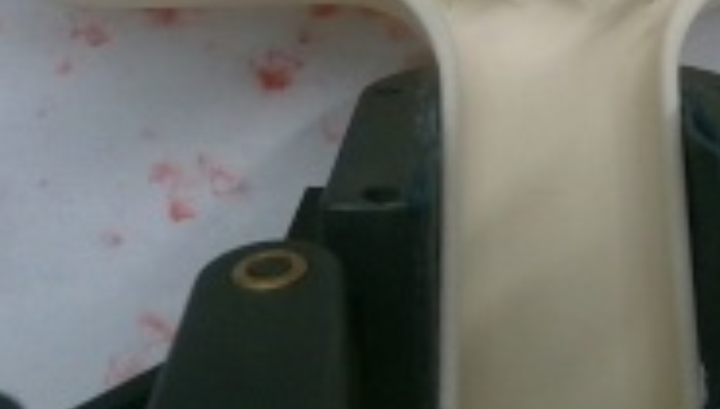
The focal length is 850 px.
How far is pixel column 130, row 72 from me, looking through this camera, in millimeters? It's roughly 121 mm from the lens.
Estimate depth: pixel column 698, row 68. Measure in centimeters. It's roughly 9.4 cm from the lens.
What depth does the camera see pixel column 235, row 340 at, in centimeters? Around 6.5 cm.
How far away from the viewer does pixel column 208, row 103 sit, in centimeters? Approximately 11.8 cm.
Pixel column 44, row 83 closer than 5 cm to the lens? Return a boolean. false
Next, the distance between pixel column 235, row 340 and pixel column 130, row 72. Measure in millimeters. Estimated: 66 mm.
